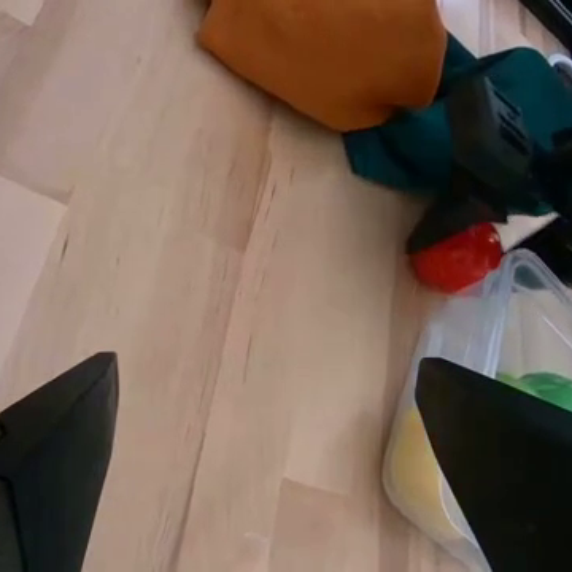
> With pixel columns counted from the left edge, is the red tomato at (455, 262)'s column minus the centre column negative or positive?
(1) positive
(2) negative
(1)
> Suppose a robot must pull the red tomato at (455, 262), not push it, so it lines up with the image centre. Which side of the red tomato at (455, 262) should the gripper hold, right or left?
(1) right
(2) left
(2)
